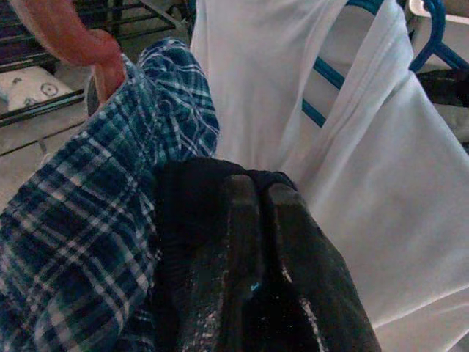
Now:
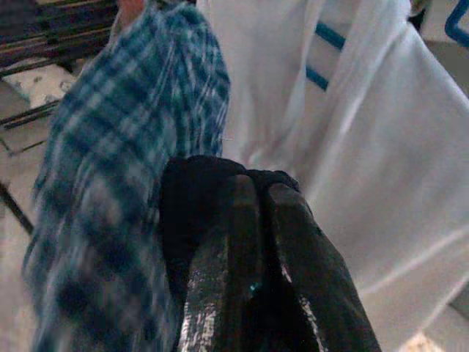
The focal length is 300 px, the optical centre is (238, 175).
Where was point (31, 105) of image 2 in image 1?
[9, 108]
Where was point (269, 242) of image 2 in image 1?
on the gripper
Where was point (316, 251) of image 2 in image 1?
on the gripper
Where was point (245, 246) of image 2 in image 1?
on the gripper
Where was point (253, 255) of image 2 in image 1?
on the gripper
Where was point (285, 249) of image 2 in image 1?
on the gripper
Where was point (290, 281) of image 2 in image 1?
on the gripper
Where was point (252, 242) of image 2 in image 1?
on the gripper
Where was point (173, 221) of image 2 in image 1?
on the gripper
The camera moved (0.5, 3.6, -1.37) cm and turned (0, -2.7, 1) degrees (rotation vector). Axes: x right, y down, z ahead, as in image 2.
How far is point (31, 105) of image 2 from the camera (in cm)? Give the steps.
Same point in image 1: (9, 108)
Lens distortion: small
With the camera's turn undone = (9, 108) rotated by (0, 2.7, -1) degrees = (30, 114)
Parallax in y = 114 - 105 = 9 px, too small to triangulate
Depth by eye ≈ 106.8 cm
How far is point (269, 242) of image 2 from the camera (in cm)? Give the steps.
Same point in image 1: it moves with the camera, so can't triangulate
Depth by eye ≈ 6.6 cm
